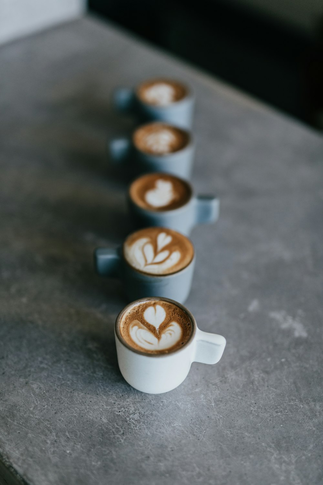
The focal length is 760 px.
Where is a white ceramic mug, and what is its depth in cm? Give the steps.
Position in the image: (169, 362)
Endpoints: (119, 365), (225, 343)
Span in pixels = √((225 - 119)² + (365 - 343)²) = 108 px
True span ≈ 10.6 cm
Distance = focal length × true span / span in pixels = 760 × 10.6 / 108 = 74.6 cm
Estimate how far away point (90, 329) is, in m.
0.833
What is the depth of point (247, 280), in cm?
90.1
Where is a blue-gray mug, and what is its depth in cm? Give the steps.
Position in the image: (150, 264)
Endpoints: (95, 261), (193, 266)
Span in pixels = √((193 - 95)² + (266 - 261)²) = 98 px
True span ≈ 10.8 cm
Distance = focal length × true span / span in pixels = 760 × 10.8 / 98 = 83.8 cm
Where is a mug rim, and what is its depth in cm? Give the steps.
Position in the image: (156, 299)
Endpoints: (114, 325), (196, 327)
Span in pixels = √((196 - 114)² + (327 - 325)²) = 82 px
True span ≈ 8.1 cm
Distance = focal length × true span / span in pixels = 760 × 8.1 / 82 = 75.1 cm
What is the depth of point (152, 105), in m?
1.072
